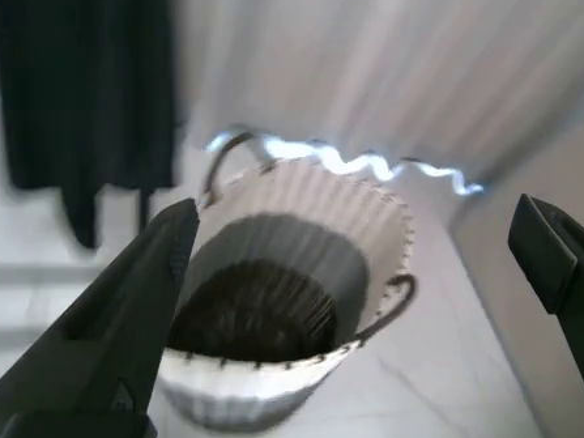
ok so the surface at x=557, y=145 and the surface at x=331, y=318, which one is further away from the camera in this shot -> The surface at x=557, y=145.
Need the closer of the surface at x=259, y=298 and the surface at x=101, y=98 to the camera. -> The surface at x=101, y=98.
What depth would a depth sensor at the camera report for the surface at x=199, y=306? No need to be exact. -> About 0.98m.
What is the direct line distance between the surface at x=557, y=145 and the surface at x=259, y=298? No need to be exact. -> About 0.97m.
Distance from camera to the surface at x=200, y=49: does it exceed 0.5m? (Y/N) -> Y.
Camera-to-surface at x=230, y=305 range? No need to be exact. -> About 1.05m.
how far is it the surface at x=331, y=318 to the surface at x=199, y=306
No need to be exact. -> About 0.31m.
